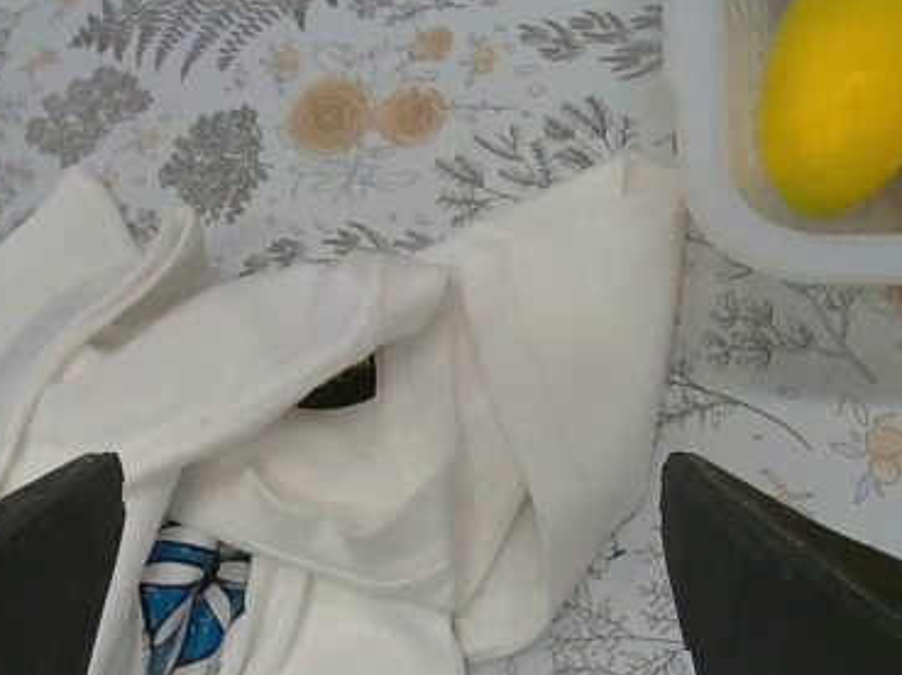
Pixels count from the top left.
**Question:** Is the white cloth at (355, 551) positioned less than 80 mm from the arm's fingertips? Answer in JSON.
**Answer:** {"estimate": false}

